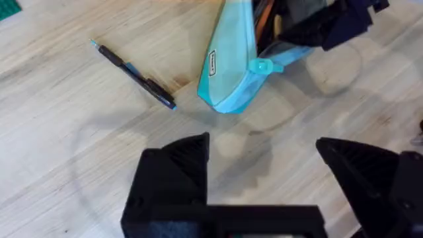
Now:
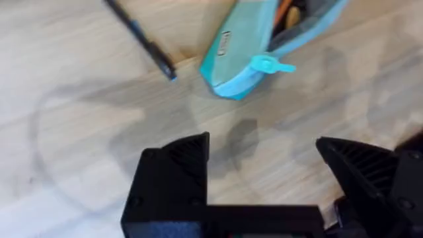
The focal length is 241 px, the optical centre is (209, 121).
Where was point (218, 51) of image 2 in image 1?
[209, 72]
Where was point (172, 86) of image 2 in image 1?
[174, 115]
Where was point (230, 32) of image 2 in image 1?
[214, 52]
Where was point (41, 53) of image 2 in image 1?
[54, 111]
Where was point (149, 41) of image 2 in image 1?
[145, 78]
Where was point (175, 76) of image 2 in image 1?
[175, 104]
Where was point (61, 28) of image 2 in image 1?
[67, 86]
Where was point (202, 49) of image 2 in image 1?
[196, 74]
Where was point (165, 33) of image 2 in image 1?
[159, 68]
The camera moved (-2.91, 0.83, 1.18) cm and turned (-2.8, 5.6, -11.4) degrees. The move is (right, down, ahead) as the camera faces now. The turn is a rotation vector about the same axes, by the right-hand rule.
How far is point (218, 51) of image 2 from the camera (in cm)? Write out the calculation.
In image 1: (209, 72)
Lens distortion: small
Corrected for the turn = (209, 72) rotated by (2.8, -5.6, 11.4) degrees = (196, 58)
Disparity in x = 196 − 218 = -22 px
Pixels from centre = 196 − 209 = -13 px
Depth = (focal length × move right − pixels from centre × move ahead) / disparity = (241 × (-2.91) − (-13) × 1.18) / (-22) = (-701.31 − (-15.34)) / (-22) = -685.97 / (-22) = 31.2 cm
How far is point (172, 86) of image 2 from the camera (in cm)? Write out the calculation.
In image 1: (174, 115)
Lens distortion: small
Corrected for the turn = (174, 115) rotated by (2.8, -5.6, 11.4) degrees = (153, 94)
Disparity in x = 153 − 172 = -19 px
Pixels from centre = 153 − 209 = -56 px
Depth = (focal length × move right − pixels from centre × move ahead) / disparity = (241 × (-2.91) − (-56) × 1.18) / (-19) = (-701.31 − (-66.08)) / (-19) = -635.23 / (-19) = 33.4 cm
